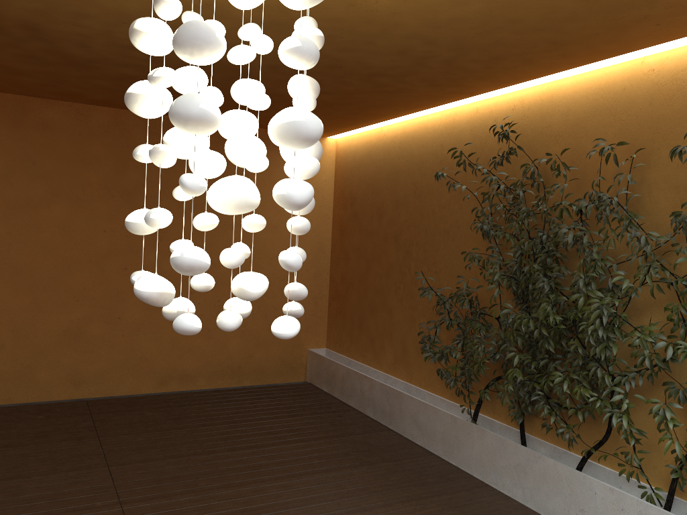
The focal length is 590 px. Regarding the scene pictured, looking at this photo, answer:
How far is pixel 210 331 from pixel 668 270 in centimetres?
478

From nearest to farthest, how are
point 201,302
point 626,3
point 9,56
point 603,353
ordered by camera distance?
point 626,3, point 603,353, point 9,56, point 201,302

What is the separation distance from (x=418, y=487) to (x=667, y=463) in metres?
1.65

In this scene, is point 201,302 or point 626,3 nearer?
point 626,3

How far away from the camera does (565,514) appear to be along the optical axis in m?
3.80

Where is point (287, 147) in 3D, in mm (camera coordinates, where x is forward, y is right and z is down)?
(1671, -157, -308)

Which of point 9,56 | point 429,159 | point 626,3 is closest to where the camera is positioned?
point 626,3

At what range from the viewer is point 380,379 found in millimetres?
6238

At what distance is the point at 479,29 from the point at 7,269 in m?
4.88

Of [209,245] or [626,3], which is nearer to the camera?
[626,3]

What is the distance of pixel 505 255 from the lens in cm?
468

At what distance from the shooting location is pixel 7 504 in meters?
3.73

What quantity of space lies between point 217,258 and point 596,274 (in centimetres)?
434

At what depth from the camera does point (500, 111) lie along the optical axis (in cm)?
479

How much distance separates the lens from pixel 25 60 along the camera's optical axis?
14.6 feet

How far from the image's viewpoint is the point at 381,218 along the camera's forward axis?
20.8ft

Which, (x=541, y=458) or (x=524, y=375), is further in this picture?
(x=524, y=375)

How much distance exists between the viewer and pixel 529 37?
3.45 metres

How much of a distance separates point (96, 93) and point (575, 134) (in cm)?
416

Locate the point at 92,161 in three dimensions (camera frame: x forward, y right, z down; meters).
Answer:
(6.05, -2.55, -0.97)

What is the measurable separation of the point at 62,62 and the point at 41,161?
1694mm

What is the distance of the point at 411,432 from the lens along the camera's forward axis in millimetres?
5312

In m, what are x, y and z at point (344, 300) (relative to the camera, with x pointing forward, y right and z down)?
(7.03, 0.01, 0.50)
